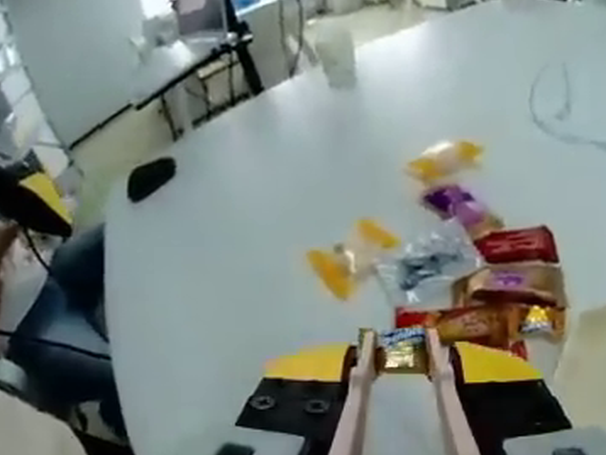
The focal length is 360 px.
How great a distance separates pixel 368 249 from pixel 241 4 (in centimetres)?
227.4

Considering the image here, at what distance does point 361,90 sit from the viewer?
550 millimetres

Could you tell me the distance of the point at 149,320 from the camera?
360 mm

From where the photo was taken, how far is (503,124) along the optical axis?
37.4cm

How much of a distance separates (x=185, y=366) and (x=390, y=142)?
341 mm

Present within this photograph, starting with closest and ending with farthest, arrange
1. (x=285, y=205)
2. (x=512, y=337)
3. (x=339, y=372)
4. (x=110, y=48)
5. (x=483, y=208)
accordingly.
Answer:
1. (x=339, y=372)
2. (x=512, y=337)
3. (x=483, y=208)
4. (x=285, y=205)
5. (x=110, y=48)

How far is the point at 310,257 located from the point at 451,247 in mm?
123

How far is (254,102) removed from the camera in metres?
0.663

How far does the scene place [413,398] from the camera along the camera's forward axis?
8.61 inches

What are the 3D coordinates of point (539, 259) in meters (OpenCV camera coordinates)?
(0.185, 0.031, 0.241)

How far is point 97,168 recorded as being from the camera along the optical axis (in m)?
2.946

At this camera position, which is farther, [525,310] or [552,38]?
[552,38]

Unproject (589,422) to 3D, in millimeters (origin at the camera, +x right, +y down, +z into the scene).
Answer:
(163, 134, 147)

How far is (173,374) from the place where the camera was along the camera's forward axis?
0.996ft

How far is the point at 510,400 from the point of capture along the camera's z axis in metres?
0.066

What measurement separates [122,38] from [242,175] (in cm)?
424.8

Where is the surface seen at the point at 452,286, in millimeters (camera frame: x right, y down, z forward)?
(112, 48, 255)

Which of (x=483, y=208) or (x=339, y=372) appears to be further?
(x=483, y=208)

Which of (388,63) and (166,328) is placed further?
(388,63)

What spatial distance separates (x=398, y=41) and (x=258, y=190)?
0.481 metres

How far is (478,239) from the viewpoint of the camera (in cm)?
26.6

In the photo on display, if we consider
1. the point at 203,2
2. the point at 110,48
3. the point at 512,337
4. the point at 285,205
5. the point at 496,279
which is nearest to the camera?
the point at 512,337

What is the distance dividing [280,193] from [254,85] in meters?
0.622
